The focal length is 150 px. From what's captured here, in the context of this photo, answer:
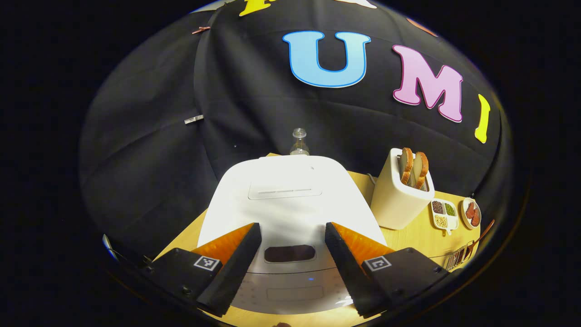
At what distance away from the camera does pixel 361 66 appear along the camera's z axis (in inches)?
13.01

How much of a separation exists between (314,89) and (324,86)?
4.2cm

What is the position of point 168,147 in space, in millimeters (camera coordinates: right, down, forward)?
(-606, -105, 516)

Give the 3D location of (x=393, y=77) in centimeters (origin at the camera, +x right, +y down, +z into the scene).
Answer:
(34.3, -34.0, 30.1)

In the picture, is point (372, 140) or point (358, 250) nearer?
point (358, 250)

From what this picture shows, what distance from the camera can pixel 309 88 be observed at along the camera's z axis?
447 millimetres

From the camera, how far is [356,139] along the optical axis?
19.18 inches

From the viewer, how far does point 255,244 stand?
12.8 cm

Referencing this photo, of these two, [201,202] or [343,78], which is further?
[201,202]

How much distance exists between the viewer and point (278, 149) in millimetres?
622

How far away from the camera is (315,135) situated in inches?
21.10

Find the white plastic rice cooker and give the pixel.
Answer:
(290, 195)

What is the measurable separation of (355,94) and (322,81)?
0.123 metres

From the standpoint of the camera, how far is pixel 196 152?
2.179 feet

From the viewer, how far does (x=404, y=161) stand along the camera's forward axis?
0.909 ft

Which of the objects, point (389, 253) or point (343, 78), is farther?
point (343, 78)

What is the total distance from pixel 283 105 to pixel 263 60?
0.243m

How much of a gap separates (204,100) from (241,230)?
2.404 feet
